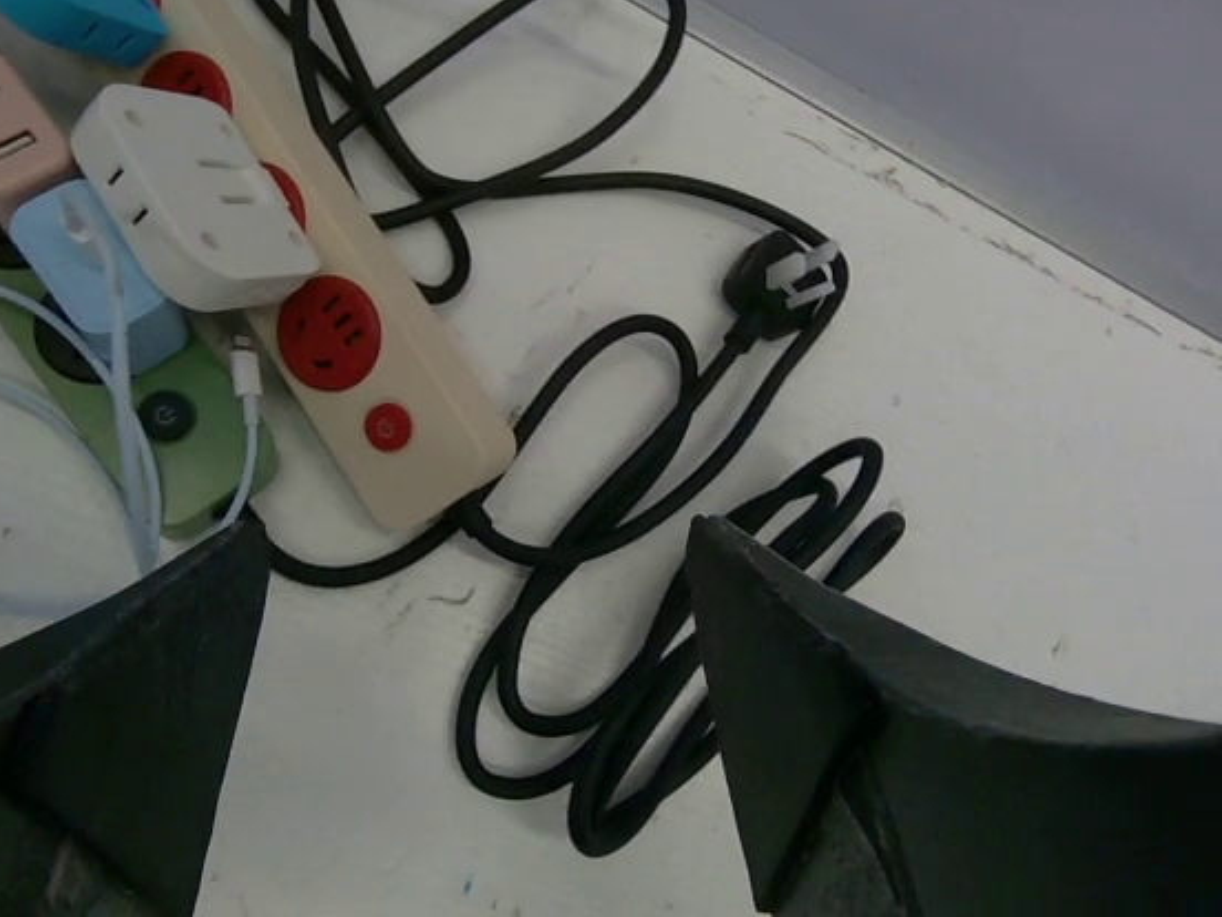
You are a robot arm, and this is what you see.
1. If something is placed just right of the white plug located at 206,220 in the picture, is it on the side of the white plug located at 206,220 that faces the beige power strip located at 392,397?
Yes.
2. Slicing the image top to bottom at a point between the white plug located at 206,220 and the beige power strip located at 392,397, would the white plug located at 206,220 be in the right or left half?
Left.
